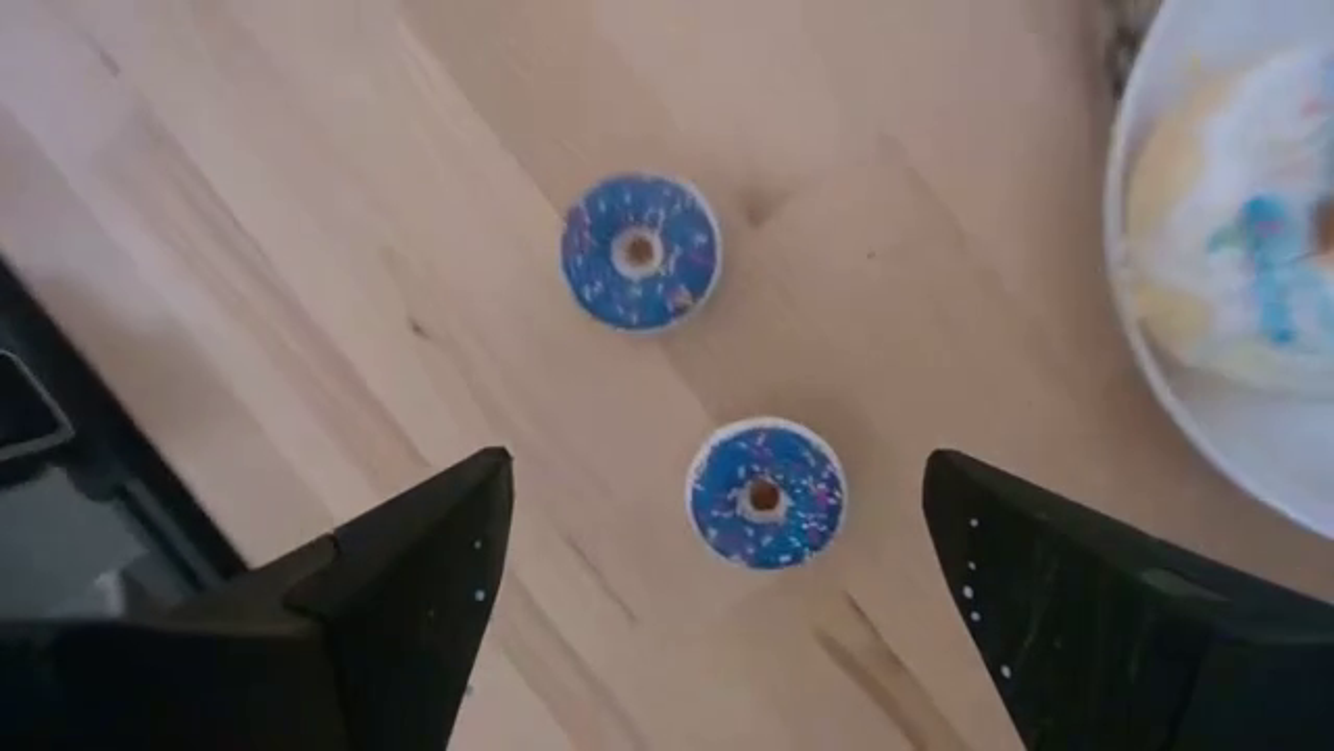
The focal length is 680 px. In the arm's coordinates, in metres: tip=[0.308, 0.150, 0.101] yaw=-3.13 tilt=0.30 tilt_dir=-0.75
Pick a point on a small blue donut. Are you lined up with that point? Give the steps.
Small blue donut: at (640, 240)
Where the gripper would land: (772, 383)
Error right in the picture ≈ -0.038 m
Error up in the picture ≈ 0.042 m
Picture right, in the arm's axes = (cos(yaw), sin(yaw)) = (cos(-3.13), sin(-3.13)) = (-1.000, -0.012)
Picture up, in the arm's axes = (-sin(yaw), cos(yaw)) = (0.012, -1.000)
Move = error right × picture right + error up × picture up = -0.038 × (-1.000, -0.012) + 0.042 × (0.012, -1.000) = (0.039, -0.042) m
Target = tip + move = (0.308, 0.150) + (0.039, -0.042) = (0.347, 0.108) m
Length of the move = √(0.039² + (-0.042)²) = 0.057 m
Lined up (within 0.02 m)? 0.057 ≥ 0.02, so no
